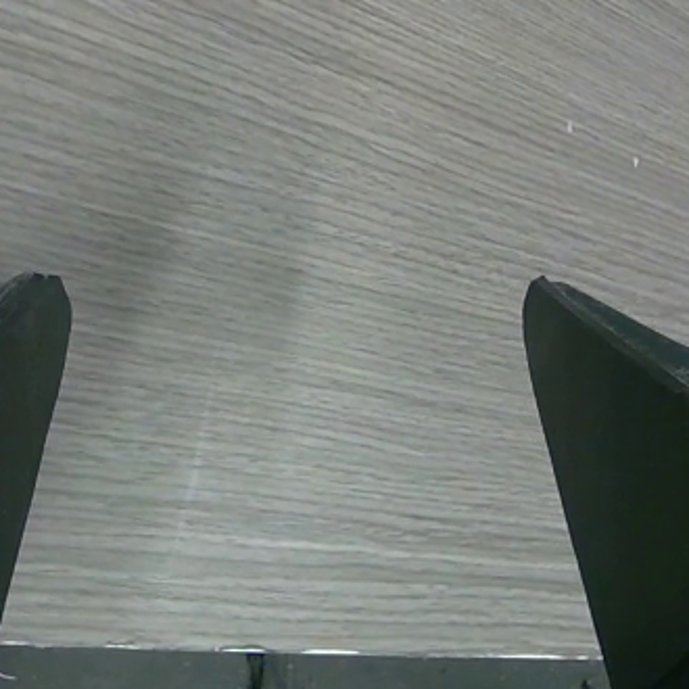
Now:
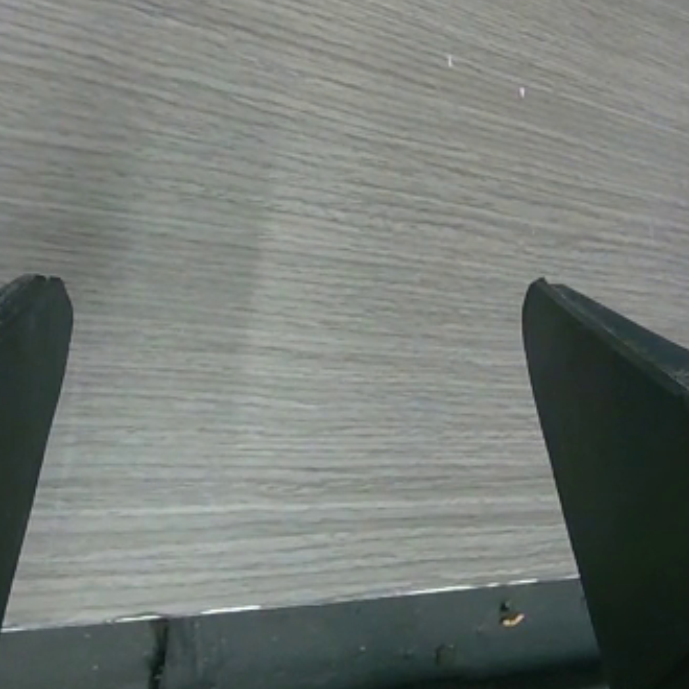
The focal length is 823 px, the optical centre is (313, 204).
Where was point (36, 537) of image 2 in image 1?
[156, 556]
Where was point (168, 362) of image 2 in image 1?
[291, 395]
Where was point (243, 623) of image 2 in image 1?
[332, 668]
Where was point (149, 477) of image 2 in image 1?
[265, 507]
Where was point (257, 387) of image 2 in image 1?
[372, 429]
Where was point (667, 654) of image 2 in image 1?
on the gripper
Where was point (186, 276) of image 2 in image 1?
[315, 313]
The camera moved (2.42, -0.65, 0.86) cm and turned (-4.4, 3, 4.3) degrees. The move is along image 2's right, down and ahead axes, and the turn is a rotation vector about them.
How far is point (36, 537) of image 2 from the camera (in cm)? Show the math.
In image 1: (156, 556)
Lens distortion: small
With the camera's turn undone = (156, 556) rotated by (4.4, -3, -4.3) degrees = (140, 499)
Parallax in x = 140 − 36 = 104 px
Pixels from centre = 140 − 313 = -173 px
Depth = (focal length × move right − pixels from centre × move ahead) ÷ parallax = (823 × 2.42 − (-173) × 0.86) ÷ 104 = (1991.66 − (-148.78)) ÷ 104 = 2140.44 ÷ 104 = 20.6 cm
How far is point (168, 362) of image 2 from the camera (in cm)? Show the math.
In image 1: (291, 395)
Lens distortion: small
With the camera's turn undone = (291, 395) rotated by (4.4, -3, -4.3) degrees = (260, 333)
Parallax in x = 260 − 168 = 92 px
Pixels from centre = 260 − 313 = -53 px
Depth = (focal length × move right − pixels from centre × move ahead) ÷ parallax = (823 × 2.42 − (-53) × 0.86) ÷ 92 = (1991.66 − (-45.58)) ÷ 92 = 2037.24 ÷ 92 = 22.1 cm
